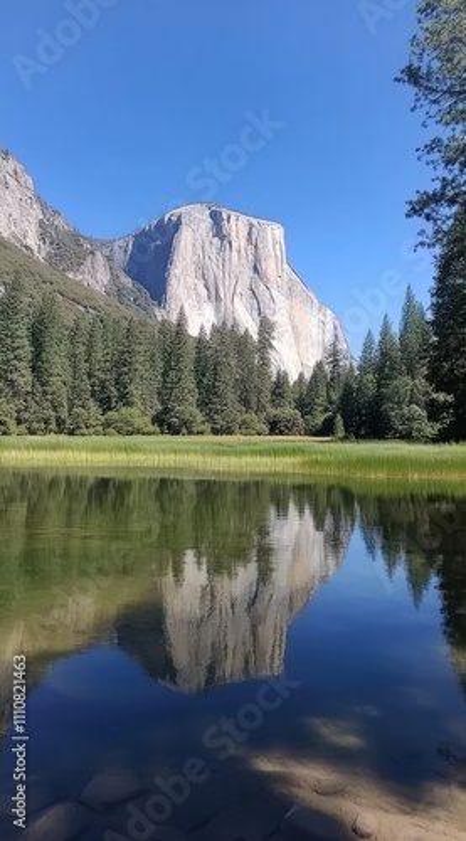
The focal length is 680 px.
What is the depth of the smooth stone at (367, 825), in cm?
423.2
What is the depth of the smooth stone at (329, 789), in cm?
468.8
